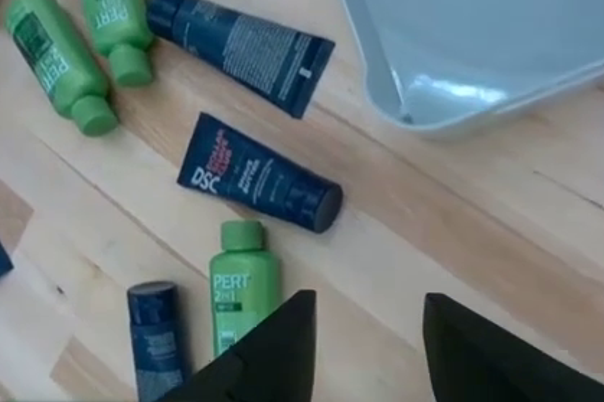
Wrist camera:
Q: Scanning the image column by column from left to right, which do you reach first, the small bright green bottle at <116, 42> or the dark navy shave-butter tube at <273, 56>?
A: The small bright green bottle.
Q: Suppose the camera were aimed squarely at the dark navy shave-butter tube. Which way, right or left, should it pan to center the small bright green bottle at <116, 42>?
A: Left.
